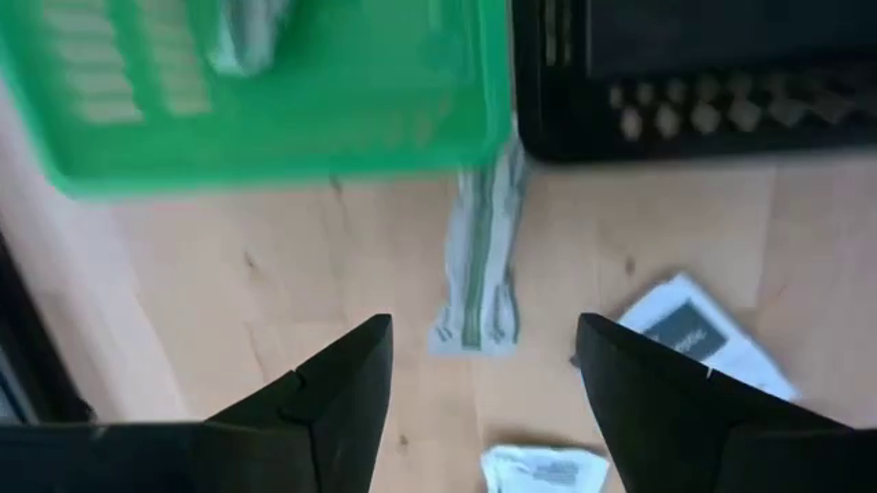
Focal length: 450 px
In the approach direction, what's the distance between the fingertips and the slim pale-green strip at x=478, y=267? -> Still 1.6 in.
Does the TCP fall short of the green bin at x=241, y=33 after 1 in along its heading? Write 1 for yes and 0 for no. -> 1
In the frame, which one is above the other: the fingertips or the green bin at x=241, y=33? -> In the frame, the green bin at x=241, y=33 is above the fingertips.
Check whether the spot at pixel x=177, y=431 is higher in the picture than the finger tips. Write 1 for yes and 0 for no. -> 0.
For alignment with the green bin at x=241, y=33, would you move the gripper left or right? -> Left, as far as I can tell.
